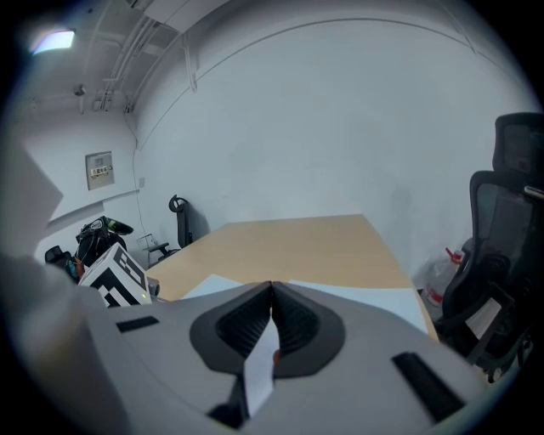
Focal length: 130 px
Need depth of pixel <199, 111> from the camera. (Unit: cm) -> Around 82.3 cm.
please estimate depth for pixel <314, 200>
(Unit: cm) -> Around 77.4 cm.
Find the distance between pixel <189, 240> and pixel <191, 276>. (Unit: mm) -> Around 840 mm.
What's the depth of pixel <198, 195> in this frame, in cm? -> Around 111.8 cm.
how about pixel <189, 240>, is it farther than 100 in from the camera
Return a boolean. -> False
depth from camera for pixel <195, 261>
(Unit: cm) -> Around 53.1 cm.
